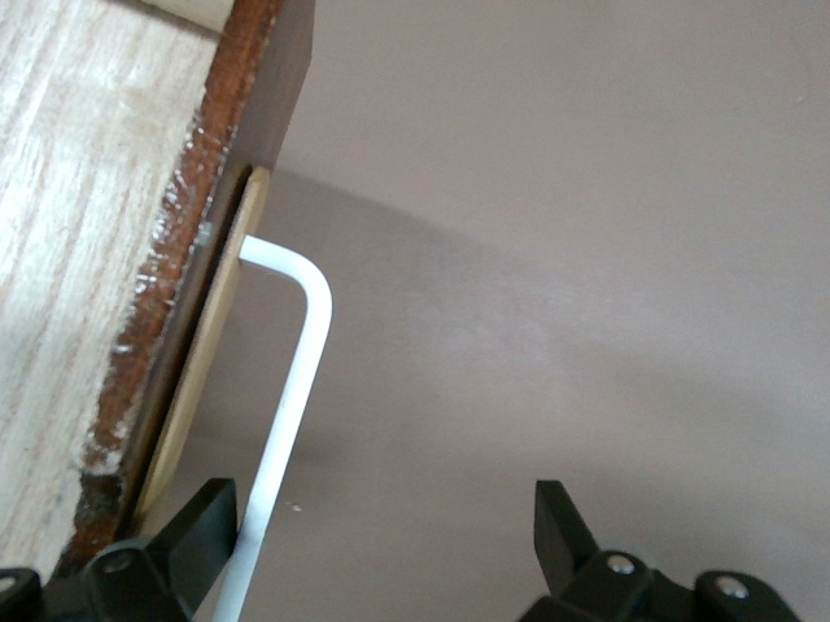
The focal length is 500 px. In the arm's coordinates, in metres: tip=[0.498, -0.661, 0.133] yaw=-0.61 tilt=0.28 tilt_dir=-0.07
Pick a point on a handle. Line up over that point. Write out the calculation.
Handle: pixel (292, 389)
Spot straight below the gripper: (346, 434)
Error right in the picture ≈ -0.029 m
Error up in the picture ≈ 0.040 m
Picture right, in the arm's axes = (cos(yaw), sin(yaw)) = (cos(-0.61), sin(-0.61)) = (0.820, -0.573)
Picture up, in the arm's axes = (-sin(yaw), cos(yaw)) = (0.573, 0.820)
Move = error right · picture right + error up · picture up = -0.029 · (0.820, -0.573) + 0.040 · (0.573, 0.820) = (-0.001, 0.049) m
New position = tip + move = (0.498, -0.661) + (-0.001, 0.049) = (0.497, -0.612) m
Distance to move = √((-0.001)² + 0.049²) = 0.049 m
Lined up before moving (within 0.02 m)? 0.049 ≥ 0.02, so no
